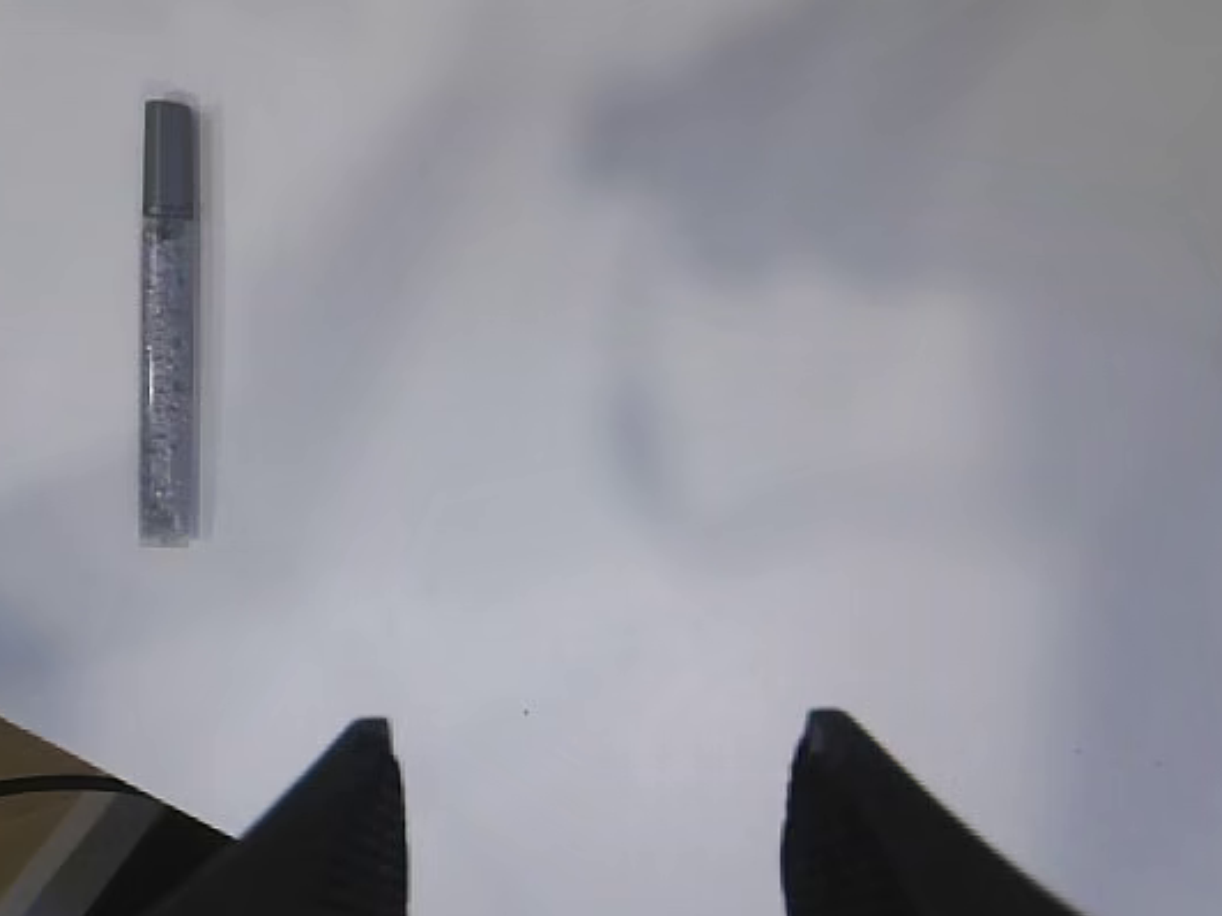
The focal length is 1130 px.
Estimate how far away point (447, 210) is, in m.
0.329
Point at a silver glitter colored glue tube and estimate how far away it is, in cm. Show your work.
Location: (171, 159)
Opposite edges: (167, 102), (167, 544)
Apparent span = 544 - 102 = 442 px
Actual span: about 13.1 cm
Depth = focal length * actual span / apparent span = 1130 * 13.1 / 442 = 33.5 cm
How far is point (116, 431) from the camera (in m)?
0.358
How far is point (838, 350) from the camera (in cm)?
31.5
